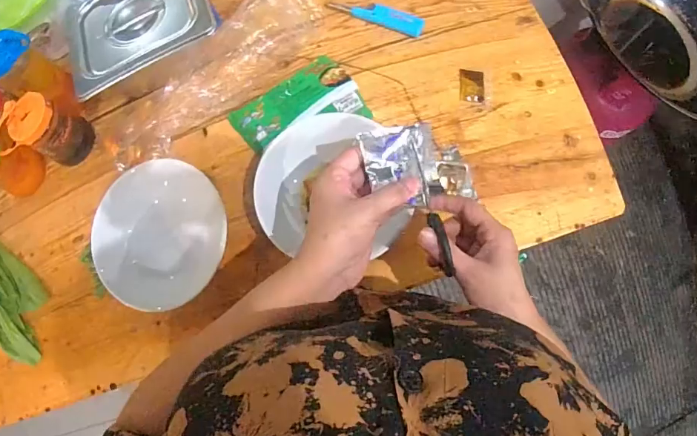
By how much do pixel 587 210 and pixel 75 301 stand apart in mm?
644

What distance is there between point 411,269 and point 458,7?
0.353 m

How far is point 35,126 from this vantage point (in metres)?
0.421

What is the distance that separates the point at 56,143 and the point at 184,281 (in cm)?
23.7

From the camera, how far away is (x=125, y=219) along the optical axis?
18.77 inches

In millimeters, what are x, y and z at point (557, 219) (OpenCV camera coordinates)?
(246, -6, 503)

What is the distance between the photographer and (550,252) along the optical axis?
1303mm

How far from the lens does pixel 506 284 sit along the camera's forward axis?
0.351 meters

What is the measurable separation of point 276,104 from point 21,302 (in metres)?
0.421

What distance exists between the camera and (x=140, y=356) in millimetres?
482

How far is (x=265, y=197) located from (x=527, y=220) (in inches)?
11.61

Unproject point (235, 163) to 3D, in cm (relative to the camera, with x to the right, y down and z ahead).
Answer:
(-13.1, -6.7, 52.4)

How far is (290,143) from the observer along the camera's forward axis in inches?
18.90

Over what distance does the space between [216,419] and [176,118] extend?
0.391 meters

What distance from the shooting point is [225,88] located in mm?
518

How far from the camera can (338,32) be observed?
0.549 m

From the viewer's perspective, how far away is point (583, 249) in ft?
4.240

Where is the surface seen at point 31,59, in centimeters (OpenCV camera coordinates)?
(-36.9, -20.9, 42.6)
